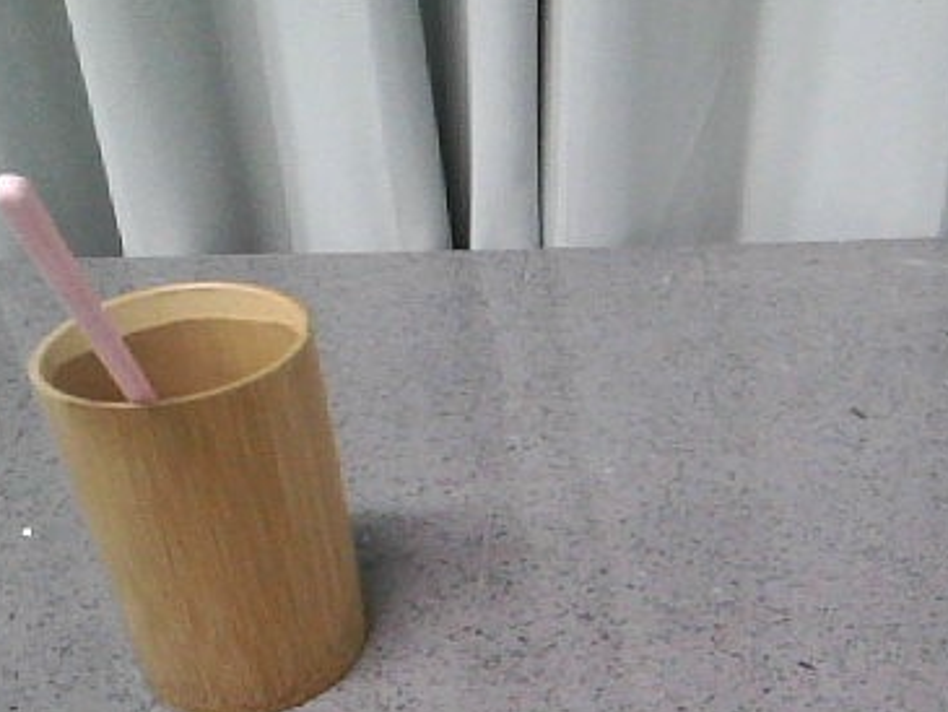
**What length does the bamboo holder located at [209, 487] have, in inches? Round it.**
6 inches

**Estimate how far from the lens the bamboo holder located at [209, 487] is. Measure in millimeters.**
386 millimeters

